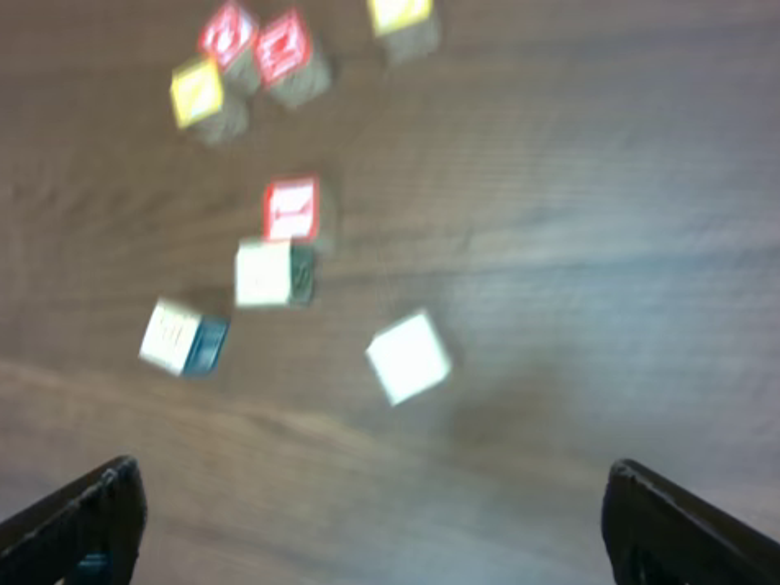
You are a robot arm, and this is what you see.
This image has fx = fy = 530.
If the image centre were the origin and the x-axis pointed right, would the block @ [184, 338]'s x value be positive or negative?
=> negative
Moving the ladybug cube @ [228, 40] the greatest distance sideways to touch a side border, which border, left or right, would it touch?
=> right
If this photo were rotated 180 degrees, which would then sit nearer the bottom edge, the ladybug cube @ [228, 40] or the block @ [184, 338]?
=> the ladybug cube
